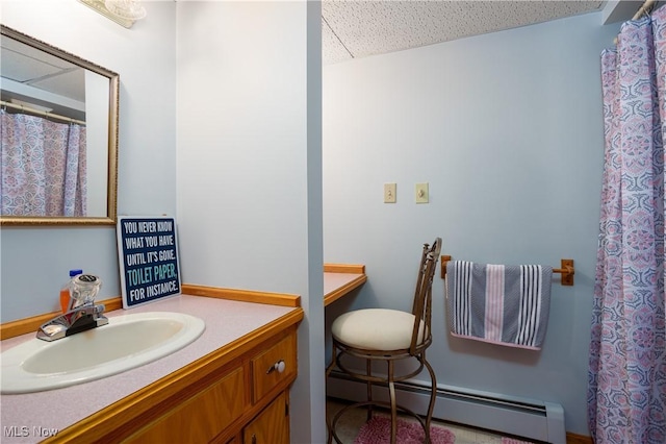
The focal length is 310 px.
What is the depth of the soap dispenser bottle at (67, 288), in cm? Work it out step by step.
Opposite edges: (78, 268), (61, 311)
Real size ≈ 13.0 cm
Size in pixels = √((78 - 61)² + (311 - 268)²) = 46 px
Depth = focal length × real size / size in pixels = 310 × 13.0 / 46 = 87.6 cm
